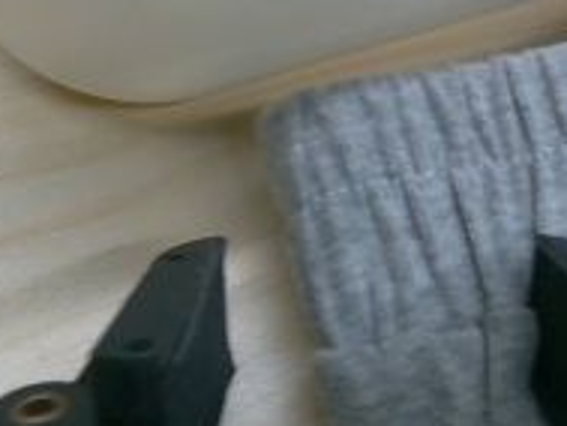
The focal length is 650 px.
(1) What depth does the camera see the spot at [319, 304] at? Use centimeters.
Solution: Its depth is about 9.7 cm.
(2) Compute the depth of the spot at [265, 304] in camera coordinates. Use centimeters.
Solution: Roughly 10.3 cm from the viewpoint.
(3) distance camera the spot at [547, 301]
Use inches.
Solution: 3.6 in, roughly.
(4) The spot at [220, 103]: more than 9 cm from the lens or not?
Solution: yep
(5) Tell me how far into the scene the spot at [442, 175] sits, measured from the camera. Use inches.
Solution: Estimated at 4.3 in.
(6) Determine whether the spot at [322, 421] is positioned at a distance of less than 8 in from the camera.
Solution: yep
